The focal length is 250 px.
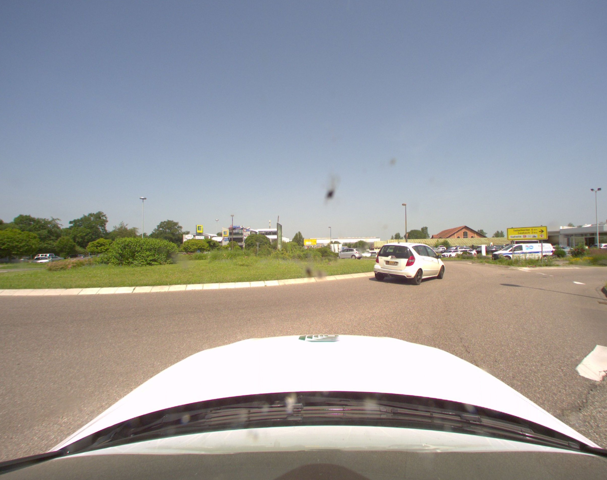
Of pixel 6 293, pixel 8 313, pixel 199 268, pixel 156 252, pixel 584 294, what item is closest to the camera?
pixel 8 313

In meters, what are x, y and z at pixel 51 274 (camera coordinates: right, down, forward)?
(-11.97, 1.63, 12.30)

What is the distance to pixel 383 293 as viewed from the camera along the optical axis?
724 cm

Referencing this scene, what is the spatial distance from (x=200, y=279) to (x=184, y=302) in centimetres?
267

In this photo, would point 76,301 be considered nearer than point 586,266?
Yes

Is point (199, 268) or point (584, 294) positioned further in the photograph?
point (199, 268)

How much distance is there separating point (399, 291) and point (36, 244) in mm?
54494

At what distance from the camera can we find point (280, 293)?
24.1 ft

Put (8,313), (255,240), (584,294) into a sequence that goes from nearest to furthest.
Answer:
(8,313)
(584,294)
(255,240)

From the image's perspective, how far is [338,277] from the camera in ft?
34.1

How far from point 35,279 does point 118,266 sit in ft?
12.9

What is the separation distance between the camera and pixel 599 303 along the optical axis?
6100mm

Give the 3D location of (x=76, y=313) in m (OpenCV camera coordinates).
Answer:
(-4.93, 1.57, 5.61)

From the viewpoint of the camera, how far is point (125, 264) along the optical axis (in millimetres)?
14858

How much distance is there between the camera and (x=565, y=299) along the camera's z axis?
648 centimetres

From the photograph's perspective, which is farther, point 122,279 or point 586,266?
point 586,266

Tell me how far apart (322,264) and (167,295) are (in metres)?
9.53

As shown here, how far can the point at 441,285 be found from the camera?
8662mm

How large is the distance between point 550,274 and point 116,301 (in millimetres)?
19348

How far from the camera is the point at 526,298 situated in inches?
261

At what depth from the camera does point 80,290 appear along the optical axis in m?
8.01

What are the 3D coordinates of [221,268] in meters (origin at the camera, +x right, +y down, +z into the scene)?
(-4.06, 1.39, 12.48)

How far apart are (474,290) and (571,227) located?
246 ft
